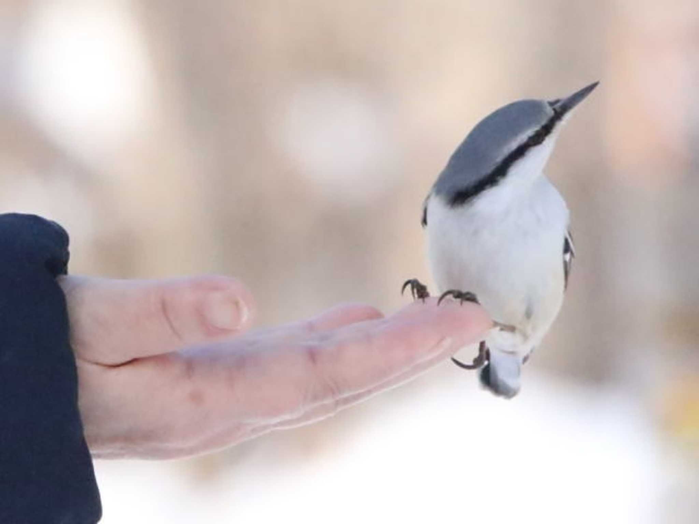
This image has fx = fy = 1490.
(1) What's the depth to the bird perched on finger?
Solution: 56.0 cm
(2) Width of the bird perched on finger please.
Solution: 5.7 cm
